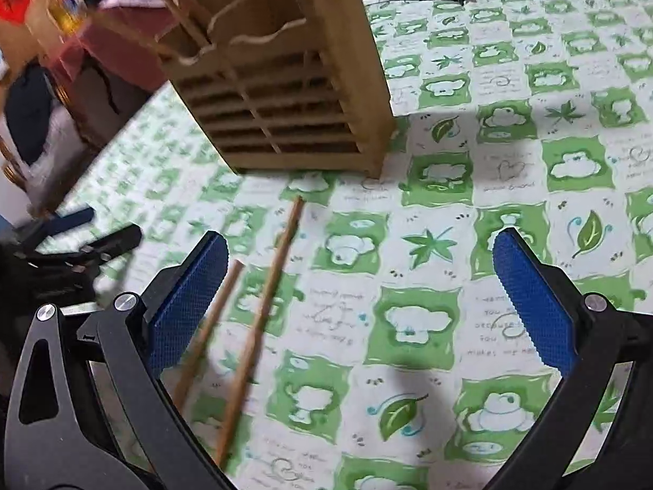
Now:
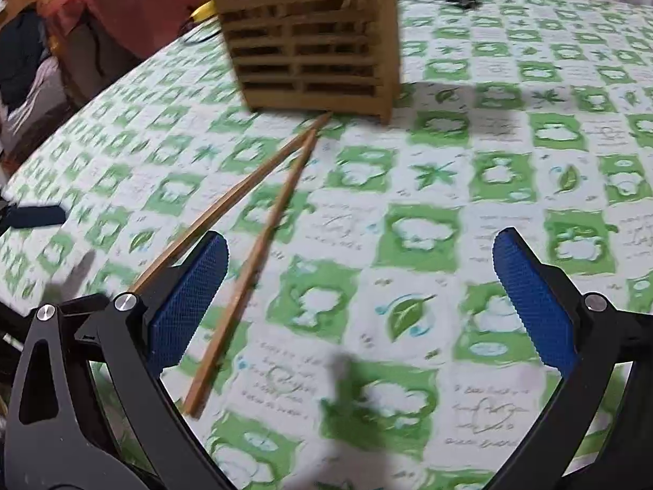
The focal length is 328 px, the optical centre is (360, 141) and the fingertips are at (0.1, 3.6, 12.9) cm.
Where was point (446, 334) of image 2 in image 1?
[439, 434]
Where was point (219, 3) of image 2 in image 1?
[171, 72]
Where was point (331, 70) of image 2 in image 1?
[306, 129]
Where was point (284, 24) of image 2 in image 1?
[242, 88]
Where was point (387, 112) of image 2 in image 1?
[376, 164]
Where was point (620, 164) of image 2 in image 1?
[652, 201]
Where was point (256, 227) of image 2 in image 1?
[248, 317]
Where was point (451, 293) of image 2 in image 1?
[446, 392]
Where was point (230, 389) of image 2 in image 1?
[242, 474]
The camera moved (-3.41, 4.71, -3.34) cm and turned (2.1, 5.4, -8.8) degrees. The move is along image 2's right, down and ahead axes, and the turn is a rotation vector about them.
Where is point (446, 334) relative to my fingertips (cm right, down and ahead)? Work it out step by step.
Match in image 1: (439, 434)
Lens distortion: too large to triangulate
Depth by eye ≈ 12.7 cm
Right of the camera ≈ 3.9 cm
Down from the camera ≈ 8.8 cm
From the fingertips = (right, down, depth) - fingertips = (3.9, 8.8, 12.7) - (0.1, 3.6, 12.9) = (3.8, 5.2, -0.2) cm
Between the fingers? no
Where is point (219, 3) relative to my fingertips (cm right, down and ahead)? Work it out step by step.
Match in image 1: (171, 72)
Lens distortion: significant, but it mostly cancels in the depth
Corrected for the turn = (171, 72) rotated by (-2.1, -5.4, 8.8) degrees = (142, 49)
Disparity in x = 142 - 219 = -77 px
Pixels from centre = 142 - 360 = -218 px
Depth = (focal length · move right - pixels from centre · move ahead) / disparity = (328 · (-3.41) - (-218) · (-3.34)) / (-77) = (-1118.48 - 728.12) / (-77) = -1846.6 / (-77) = 24.0 cm
Right of the camera ≈ -11.9 cm
Down from the camera ≈ -11.5 cm
From the fingertips = (right, down, depth) - fingertips = (-11.9, -11.5, 24.0) - (0.1, 3.6, 12.9) = (-12.0, -15.1, 11.1) cm
Between the fingers? no
